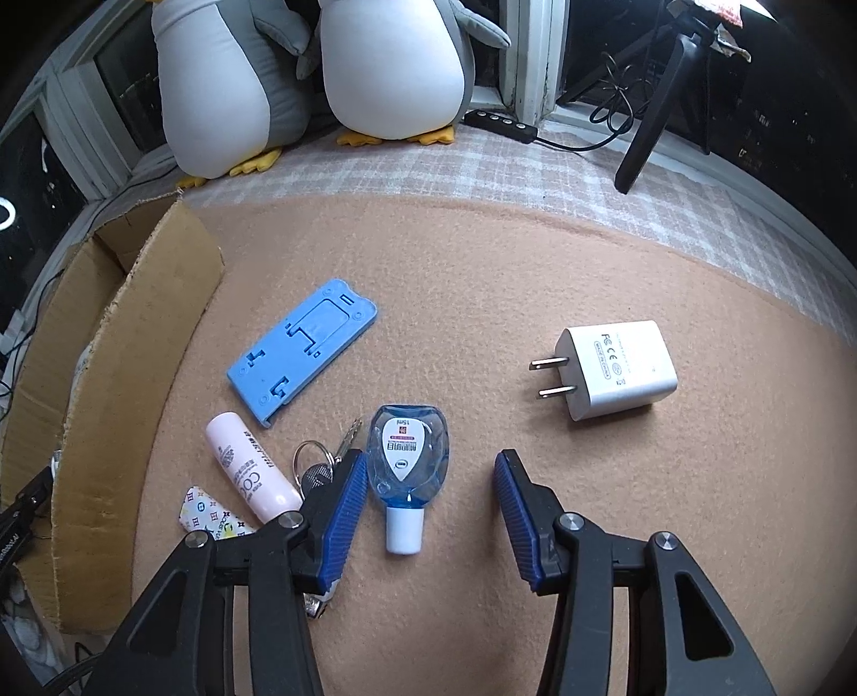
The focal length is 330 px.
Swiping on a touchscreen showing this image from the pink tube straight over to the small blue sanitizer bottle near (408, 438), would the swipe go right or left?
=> Right.
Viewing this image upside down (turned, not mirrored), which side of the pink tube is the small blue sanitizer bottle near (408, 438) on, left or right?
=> Left.
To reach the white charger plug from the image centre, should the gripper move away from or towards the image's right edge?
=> Towards.
